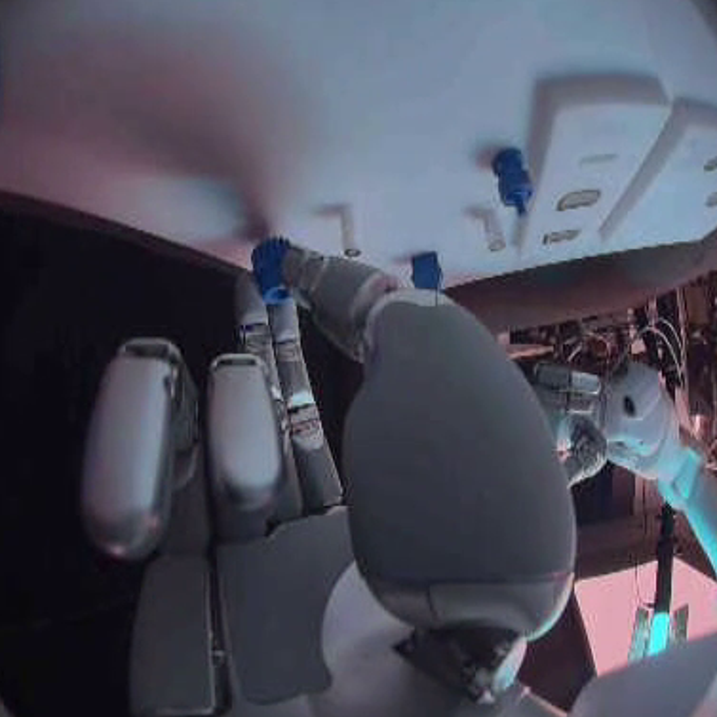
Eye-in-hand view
How far does the spot at x=474, y=240 lie from the point of view of this shot? Reply in plain English. -> Approximately 149 mm.
How far is the spot at x=377, y=160 from me, looking through this camera? Reply in plain English. -> Close to 86 mm.
What's the distance to the spot at x=286, y=151 from the camera position? Reply in plain English. -> 75 mm or so.
Please compute the straight-line distance between the spot at x=377, y=103 and the spot at x=461, y=135. Reply in plain English. -> Straight line: 33 mm.
Tell me the distance from the viewpoint to the spot at x=377, y=103. Reply in plain English. -> I'd estimate 63 mm.
Which of the two, the spot at x=432, y=215 or the spot at x=522, y=147, is further from the camera? Reply in plain English. -> The spot at x=432, y=215, I'd say.
Distance from the spot at x=286, y=151 to the spot at x=432, y=215? Reply in plain English. -> That's roughly 79 mm.
What depth would a depth sensor at the camera report for the spot at x=461, y=135? Reply in plain English. -> Somewhere near 75 mm.
